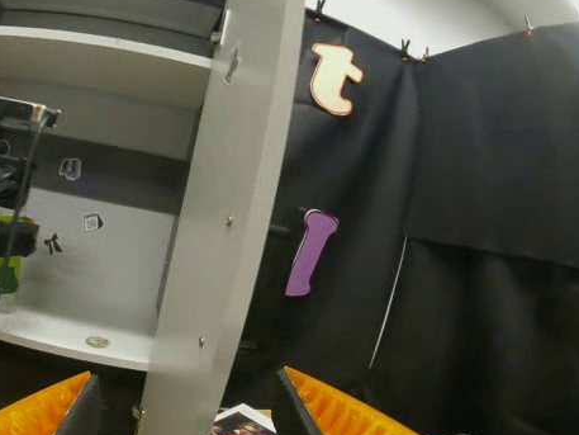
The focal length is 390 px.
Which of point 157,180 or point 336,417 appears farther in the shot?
point 157,180

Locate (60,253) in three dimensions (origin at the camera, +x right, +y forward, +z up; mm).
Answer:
(-438, 645, -74)

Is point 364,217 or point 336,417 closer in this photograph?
point 336,417

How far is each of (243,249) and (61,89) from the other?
62.6 cm

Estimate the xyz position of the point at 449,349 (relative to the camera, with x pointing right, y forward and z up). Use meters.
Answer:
(0.493, 0.964, -0.400)

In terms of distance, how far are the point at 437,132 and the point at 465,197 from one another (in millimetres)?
247

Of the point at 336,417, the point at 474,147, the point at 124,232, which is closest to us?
the point at 336,417

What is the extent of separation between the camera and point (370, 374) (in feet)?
3.761

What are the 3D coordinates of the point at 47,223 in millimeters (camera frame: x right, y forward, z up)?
(-457, 630, -7)

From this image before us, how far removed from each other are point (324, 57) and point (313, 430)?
1126 mm

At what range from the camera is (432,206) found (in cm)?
109.4

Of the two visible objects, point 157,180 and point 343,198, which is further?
point 343,198

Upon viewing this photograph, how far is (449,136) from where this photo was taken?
106.4 centimetres

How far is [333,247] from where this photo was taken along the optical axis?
1.097 metres

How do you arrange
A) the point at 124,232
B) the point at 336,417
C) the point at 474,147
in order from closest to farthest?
the point at 336,417
the point at 124,232
the point at 474,147

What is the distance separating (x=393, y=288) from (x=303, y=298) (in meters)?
0.319

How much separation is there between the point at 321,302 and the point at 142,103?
2.539 ft

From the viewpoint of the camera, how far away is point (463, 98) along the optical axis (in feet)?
3.332

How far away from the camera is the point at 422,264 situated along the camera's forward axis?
43.56 inches

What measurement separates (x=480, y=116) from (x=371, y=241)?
565 millimetres

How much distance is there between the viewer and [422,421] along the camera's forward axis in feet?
3.077

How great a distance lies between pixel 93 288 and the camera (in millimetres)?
677

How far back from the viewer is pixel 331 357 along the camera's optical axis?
3.684ft
